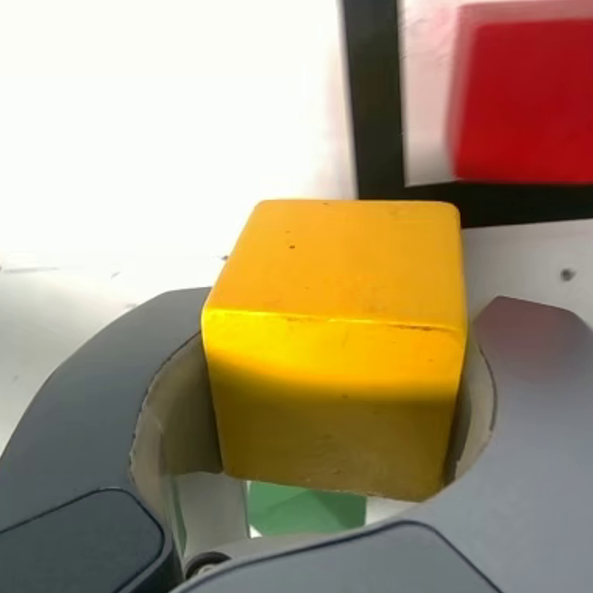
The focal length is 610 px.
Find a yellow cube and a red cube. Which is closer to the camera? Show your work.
Yellow cube: at (337, 342), depth ≈ 9.1 cm
Red cube: at (548, 92), depth ≈ 15.2 cm
Comparison: 9.1 < 15.2
Answer: yellow cube
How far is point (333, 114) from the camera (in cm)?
20.6
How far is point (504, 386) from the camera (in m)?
0.081
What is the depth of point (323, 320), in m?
0.090
